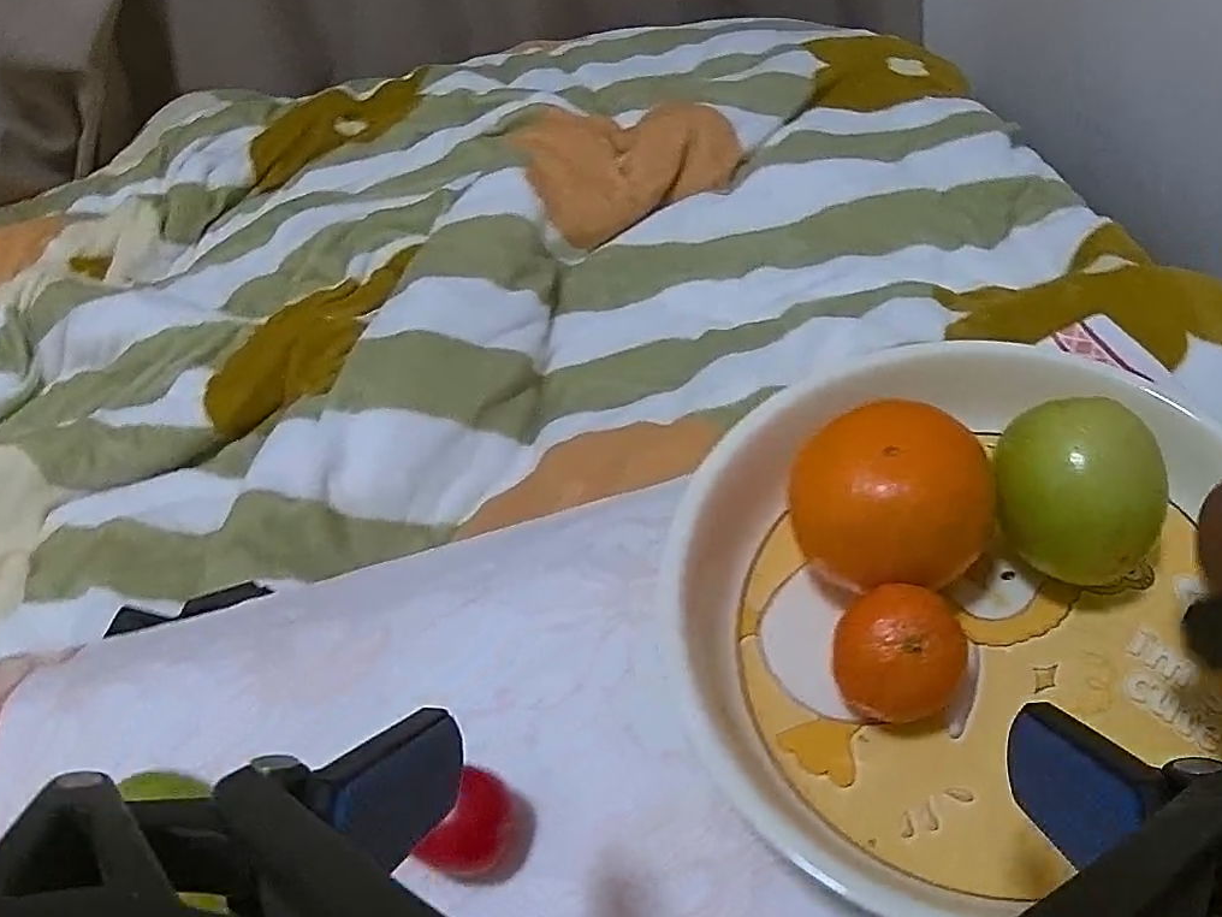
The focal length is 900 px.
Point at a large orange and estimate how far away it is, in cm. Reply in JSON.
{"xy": [894, 497], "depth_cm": 23.8}
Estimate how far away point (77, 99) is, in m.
0.88
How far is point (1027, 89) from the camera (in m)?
1.00
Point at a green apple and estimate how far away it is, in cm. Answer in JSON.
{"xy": [1081, 471], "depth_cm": 24.1}
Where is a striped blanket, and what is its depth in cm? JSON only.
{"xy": [360, 324], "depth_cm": 63.0}
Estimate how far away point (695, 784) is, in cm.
23.6
